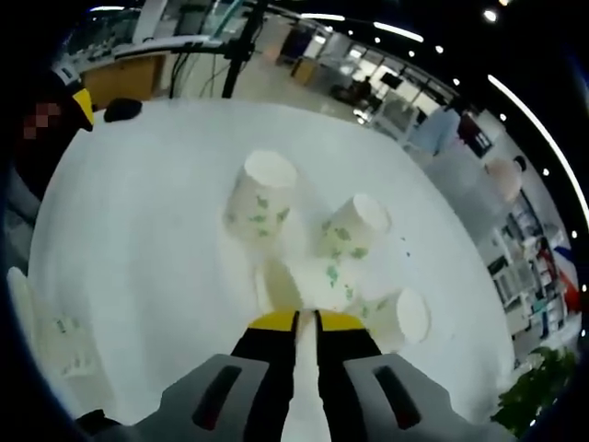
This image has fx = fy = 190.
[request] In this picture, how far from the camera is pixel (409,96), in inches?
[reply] 146.6 inches
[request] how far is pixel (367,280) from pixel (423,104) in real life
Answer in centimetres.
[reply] 540.8 centimetres
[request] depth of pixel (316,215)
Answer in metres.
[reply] 0.271 metres
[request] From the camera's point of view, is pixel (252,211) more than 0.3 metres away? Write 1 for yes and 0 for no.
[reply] 0
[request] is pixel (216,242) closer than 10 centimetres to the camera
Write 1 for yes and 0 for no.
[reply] 0
